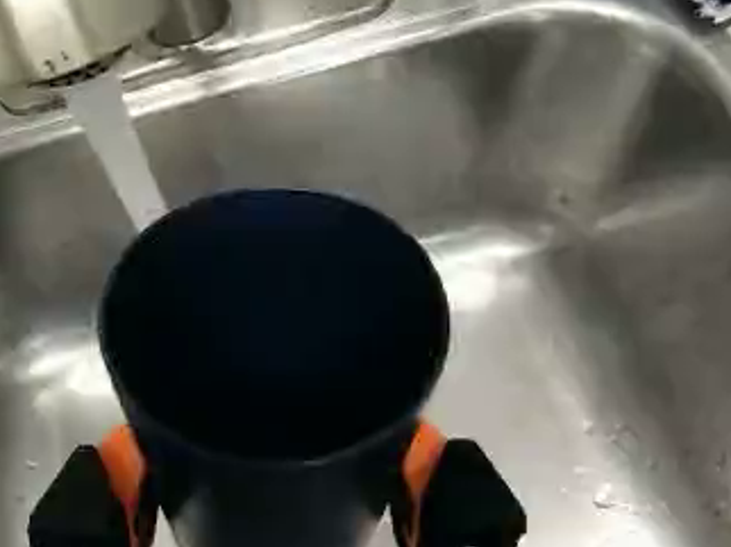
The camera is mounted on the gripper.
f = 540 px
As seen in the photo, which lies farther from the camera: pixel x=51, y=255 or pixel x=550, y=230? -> pixel x=550, y=230
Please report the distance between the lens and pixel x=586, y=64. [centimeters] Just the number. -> 37.1
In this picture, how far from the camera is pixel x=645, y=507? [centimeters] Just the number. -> 40.8
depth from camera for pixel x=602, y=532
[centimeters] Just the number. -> 40.7
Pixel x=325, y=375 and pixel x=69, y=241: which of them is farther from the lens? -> pixel x=69, y=241
